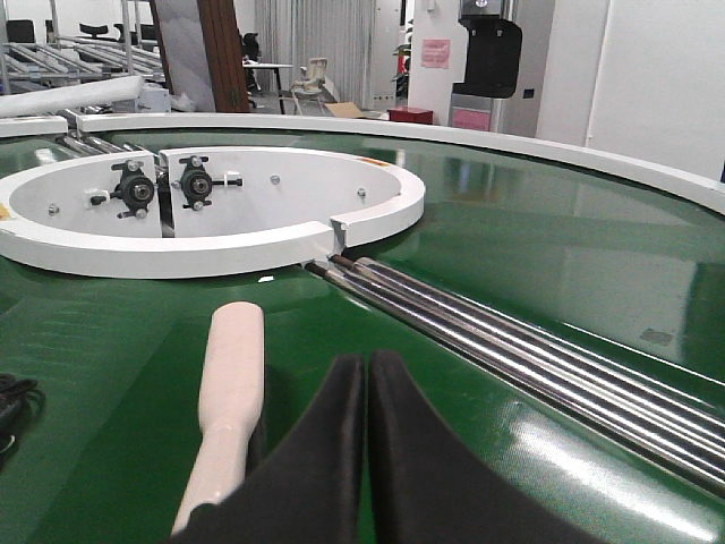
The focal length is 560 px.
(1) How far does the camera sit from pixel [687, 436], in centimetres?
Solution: 38.7
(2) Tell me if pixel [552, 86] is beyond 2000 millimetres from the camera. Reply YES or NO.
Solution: YES
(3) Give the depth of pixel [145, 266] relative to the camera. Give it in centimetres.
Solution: 58.6
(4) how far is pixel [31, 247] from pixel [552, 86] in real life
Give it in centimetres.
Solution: 347.0
